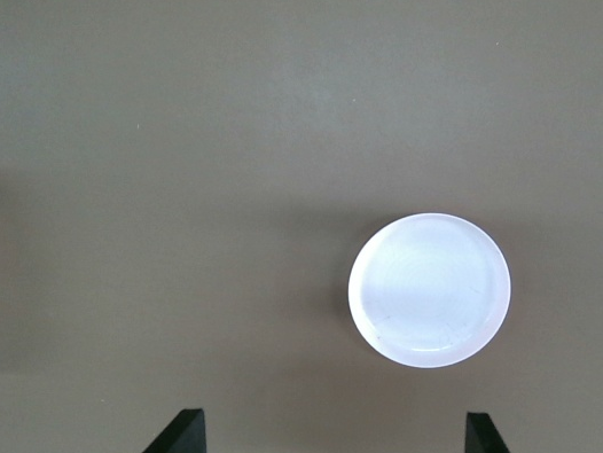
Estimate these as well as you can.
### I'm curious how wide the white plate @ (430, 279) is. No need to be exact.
7 inches.

